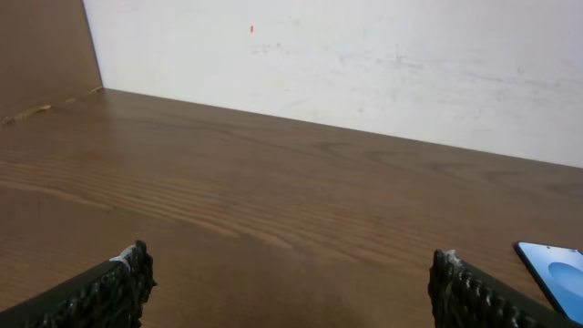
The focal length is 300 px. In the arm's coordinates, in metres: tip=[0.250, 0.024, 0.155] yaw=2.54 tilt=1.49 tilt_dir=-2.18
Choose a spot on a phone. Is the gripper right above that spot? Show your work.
Phone: at (553, 262)
Where the gripper would land: below the picture
Error right in the picture: about 0.309 m
Error up in the picture: about 0.165 m
Picture right, in the arm's axes = (cos(yaw), sin(yaw)) = (cos(2.54), sin(2.54)) = (-0.824, 0.566)
Picture up, in the arm's axes = (-sin(yaw), cos(yaw)) = (-0.566, -0.824)
Move = error right * picture right + error up * picture up = 0.309 * (-0.824, 0.566) + 0.165 * (-0.566, -0.824) = (-0.348, 0.039) m
New position = tip + move = (0.250, 0.024) + (-0.348, 0.039) = (-0.098, 0.063) m
Distance to move = sqrt((-0.348)^2 + 0.039^2) = 0.350 m
Lined up (within 0.02 m)? 0.350 >= 0.02, so no
